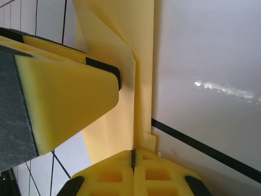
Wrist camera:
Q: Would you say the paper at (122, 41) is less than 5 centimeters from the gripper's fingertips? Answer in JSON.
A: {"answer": false}
